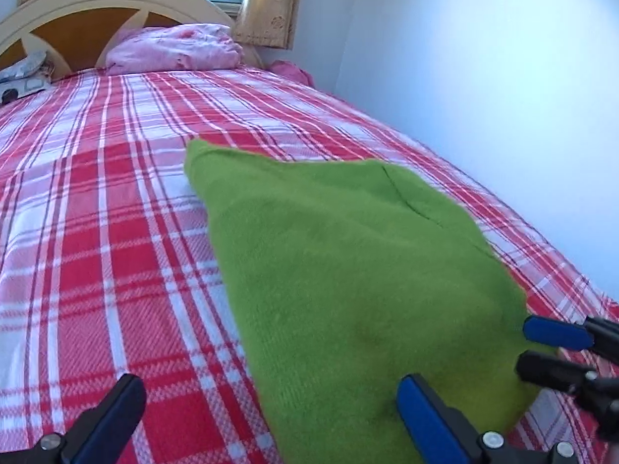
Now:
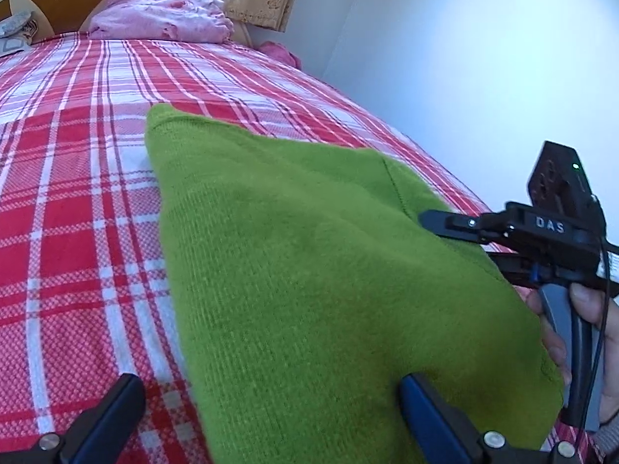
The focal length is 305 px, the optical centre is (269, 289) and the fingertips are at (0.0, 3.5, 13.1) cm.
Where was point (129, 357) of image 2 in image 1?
[190, 327]
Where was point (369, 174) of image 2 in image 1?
[374, 181]
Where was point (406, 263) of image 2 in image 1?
[405, 251]
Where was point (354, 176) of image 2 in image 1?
[361, 185]
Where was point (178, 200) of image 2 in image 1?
[221, 215]
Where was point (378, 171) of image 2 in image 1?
[381, 177]
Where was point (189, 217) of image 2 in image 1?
[230, 226]
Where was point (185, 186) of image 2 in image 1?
[224, 205]
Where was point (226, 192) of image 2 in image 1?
[256, 207]
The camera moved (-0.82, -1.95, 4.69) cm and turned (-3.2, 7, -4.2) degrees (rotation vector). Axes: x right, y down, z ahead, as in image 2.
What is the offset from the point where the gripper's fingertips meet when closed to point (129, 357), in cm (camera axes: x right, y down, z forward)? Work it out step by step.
Match in image 1: (190, 327)
Lens distortion: too large to triangulate
Depth ≈ 11.4 cm
Right of the camera ≈ -5.8 cm
Down from the camera ≈ 2.8 cm
Offset = (right, down, depth) − fingertips = (-5.8, 2.8, 11.4) − (0.0, 3.5, 13.1) = (-5.8, -0.7, -1.7) cm
Would closing now pinch that exact spot? no
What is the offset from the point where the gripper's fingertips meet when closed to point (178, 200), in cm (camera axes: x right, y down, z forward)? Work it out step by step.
Match in image 1: (221, 215)
Lens distortion: too large to triangulate
Depth ≈ 12.9 cm
Right of the camera ≈ -4.1 cm
Down from the camera ≈ -4.0 cm
Offset = (right, down, depth) − fingertips = (-4.1, -4.0, 12.9) − (0.0, 3.5, 13.1) = (-4.1, -7.5, -0.2) cm
Would closing now pinch that exact spot? no
